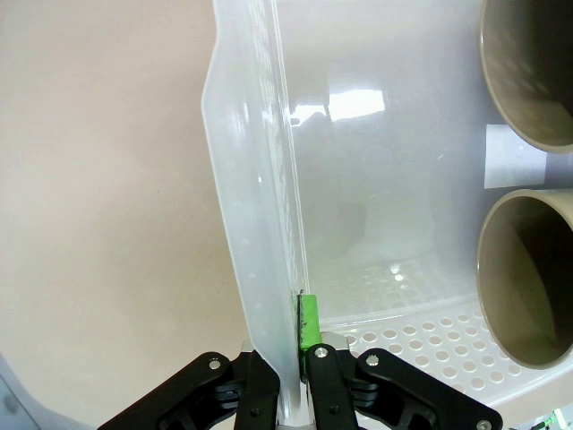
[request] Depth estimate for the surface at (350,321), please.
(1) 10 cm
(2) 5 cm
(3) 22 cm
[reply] 3
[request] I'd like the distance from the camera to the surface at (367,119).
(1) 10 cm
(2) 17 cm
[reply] 2
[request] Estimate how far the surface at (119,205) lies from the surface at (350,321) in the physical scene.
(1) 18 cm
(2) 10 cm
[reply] 1
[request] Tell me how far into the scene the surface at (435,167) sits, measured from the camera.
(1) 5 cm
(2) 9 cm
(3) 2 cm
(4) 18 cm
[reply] 4
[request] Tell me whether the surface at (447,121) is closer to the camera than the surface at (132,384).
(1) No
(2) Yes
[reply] 2
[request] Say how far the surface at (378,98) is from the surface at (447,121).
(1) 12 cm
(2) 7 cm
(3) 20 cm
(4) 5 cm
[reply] 4
